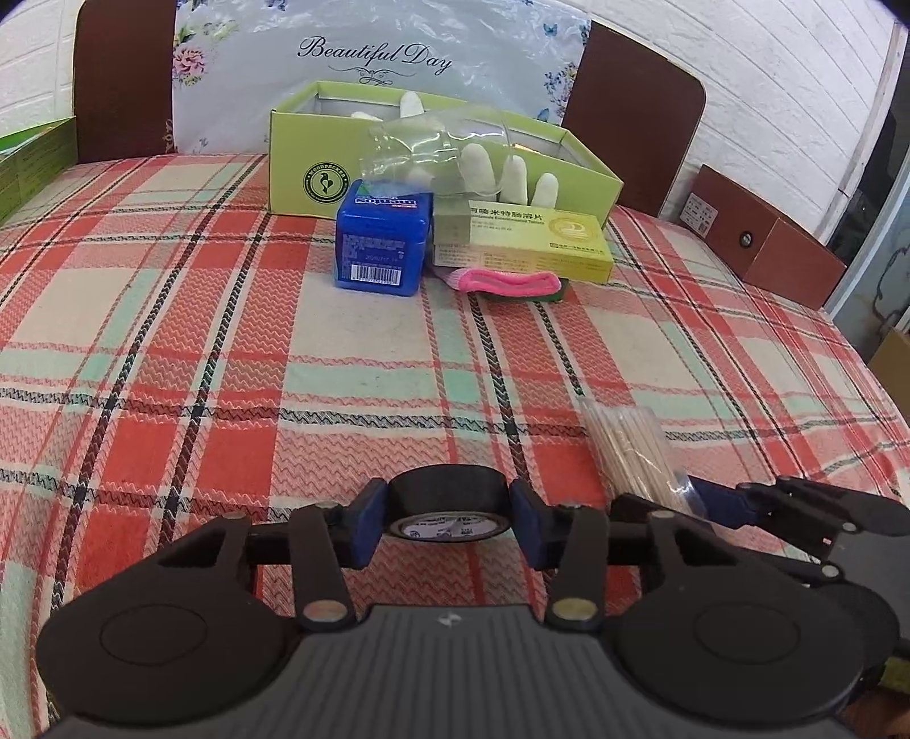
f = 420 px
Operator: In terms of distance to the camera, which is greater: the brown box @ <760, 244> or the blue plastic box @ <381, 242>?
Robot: the brown box
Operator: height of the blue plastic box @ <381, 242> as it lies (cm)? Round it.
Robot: approx. 5 centimeters
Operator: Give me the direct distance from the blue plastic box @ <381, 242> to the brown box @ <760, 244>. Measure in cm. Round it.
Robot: approx. 50 centimeters
